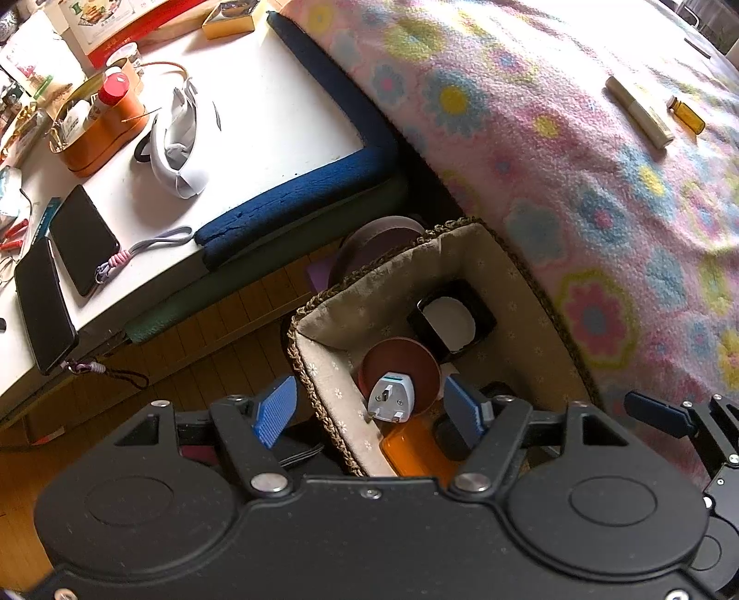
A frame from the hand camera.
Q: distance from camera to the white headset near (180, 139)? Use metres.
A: 0.294 metres.
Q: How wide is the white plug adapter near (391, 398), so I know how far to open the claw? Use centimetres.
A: 3.8 centimetres.
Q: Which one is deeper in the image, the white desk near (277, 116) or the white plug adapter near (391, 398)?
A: The white desk.
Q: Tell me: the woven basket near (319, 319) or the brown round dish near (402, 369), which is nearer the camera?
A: The woven basket.
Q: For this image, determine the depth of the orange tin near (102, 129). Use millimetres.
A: 286 millimetres.
